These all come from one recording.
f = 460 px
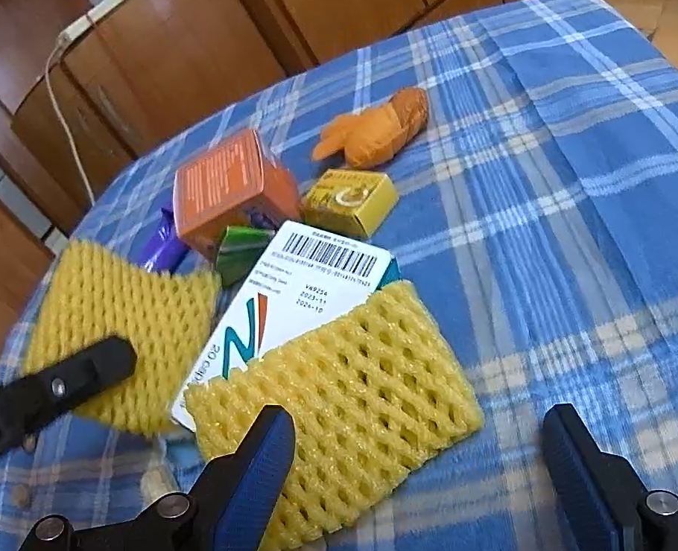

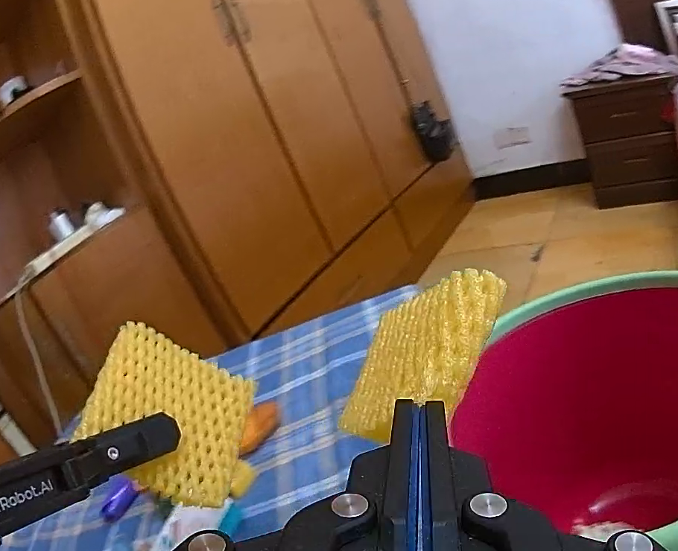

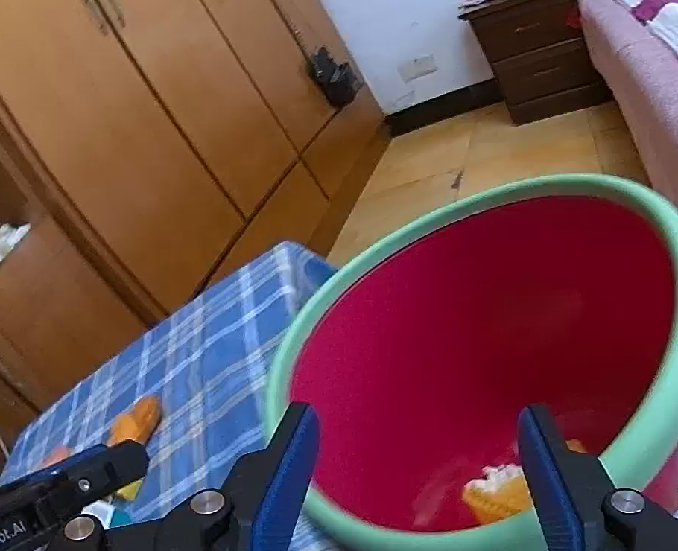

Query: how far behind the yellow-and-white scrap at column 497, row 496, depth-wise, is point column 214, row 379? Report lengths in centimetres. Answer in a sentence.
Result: Point column 214, row 379 is more remote from the camera than the yellow-and-white scrap at column 497, row 496 by 4.9 cm.
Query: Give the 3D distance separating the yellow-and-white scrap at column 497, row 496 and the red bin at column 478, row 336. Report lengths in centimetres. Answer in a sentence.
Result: The yellow-and-white scrap at column 497, row 496 and the red bin at column 478, row 336 are 13.4 cm apart.
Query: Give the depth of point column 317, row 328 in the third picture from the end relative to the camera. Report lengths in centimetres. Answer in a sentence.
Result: The camera sees point column 317, row 328 in the third picture from the end at a depth of 14.3 cm.
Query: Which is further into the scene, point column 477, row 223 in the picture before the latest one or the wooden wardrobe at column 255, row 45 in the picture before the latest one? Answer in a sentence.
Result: Of point column 477, row 223 in the picture before the latest one and the wooden wardrobe at column 255, row 45 in the picture before the latest one, the more distant from the viewpoint is point column 477, row 223 in the picture before the latest one.
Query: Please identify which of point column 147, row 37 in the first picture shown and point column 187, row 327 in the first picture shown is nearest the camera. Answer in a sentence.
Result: Of point column 147, row 37 in the first picture shown and point column 187, row 327 in the first picture shown, the camera is closer to point column 187, row 327 in the first picture shown.
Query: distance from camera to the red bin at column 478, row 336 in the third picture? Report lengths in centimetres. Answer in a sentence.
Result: The z-distance from the camera to the red bin at column 478, row 336 in the third picture is 35.8 cm.
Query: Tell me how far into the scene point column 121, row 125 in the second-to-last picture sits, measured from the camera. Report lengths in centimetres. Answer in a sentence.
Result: The range from the camera to point column 121, row 125 in the second-to-last picture is 93.4 cm.
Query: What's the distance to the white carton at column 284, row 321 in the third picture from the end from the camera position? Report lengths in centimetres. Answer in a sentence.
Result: The camera sees the white carton at column 284, row 321 in the third picture from the end at a depth of 16.0 cm.
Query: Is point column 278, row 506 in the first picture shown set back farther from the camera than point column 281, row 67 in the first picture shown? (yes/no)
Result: no
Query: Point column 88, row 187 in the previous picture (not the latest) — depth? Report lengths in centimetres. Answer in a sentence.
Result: Point column 88, row 187 in the previous picture (not the latest) lies at roughly 109.8 cm from the camera.
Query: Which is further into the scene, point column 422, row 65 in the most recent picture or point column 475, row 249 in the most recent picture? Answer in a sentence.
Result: Of point column 422, row 65 in the most recent picture and point column 475, row 249 in the most recent picture, the one farther from the camera is point column 422, row 65 in the most recent picture.
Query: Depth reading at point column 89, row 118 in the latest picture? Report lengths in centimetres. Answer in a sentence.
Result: Point column 89, row 118 in the latest picture appears at a camera distance of 94.4 cm.
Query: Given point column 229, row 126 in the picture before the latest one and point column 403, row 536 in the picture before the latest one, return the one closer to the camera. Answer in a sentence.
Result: From the camera's viewpoint, the closer of point column 229, row 126 in the picture before the latest one and point column 403, row 536 in the picture before the latest one is point column 403, row 536 in the picture before the latest one.
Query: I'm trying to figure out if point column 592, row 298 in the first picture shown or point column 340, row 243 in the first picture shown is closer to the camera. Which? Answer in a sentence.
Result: Of point column 592, row 298 in the first picture shown and point column 340, row 243 in the first picture shown, the camera is closer to point column 592, row 298 in the first picture shown.
